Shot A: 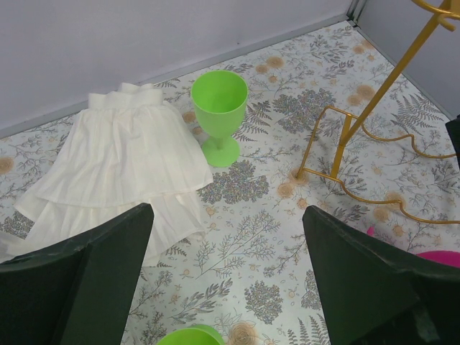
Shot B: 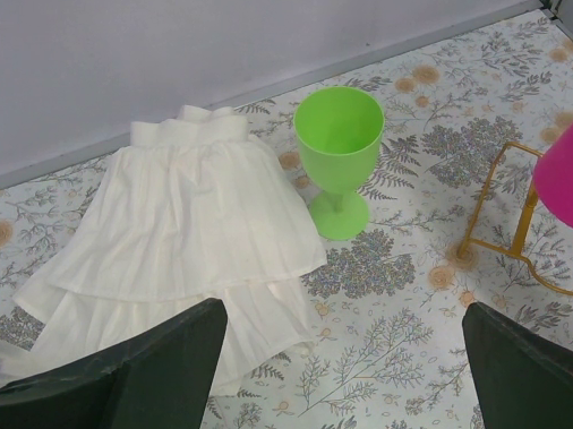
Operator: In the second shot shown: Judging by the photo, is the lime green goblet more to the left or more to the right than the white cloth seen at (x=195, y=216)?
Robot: right
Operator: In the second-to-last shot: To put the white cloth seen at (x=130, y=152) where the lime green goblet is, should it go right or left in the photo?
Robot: right
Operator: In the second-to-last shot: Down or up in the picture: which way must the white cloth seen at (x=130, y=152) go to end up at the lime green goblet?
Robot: up
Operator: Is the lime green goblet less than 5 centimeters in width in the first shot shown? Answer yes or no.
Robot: no
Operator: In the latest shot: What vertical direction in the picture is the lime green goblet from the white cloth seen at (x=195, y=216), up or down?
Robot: up
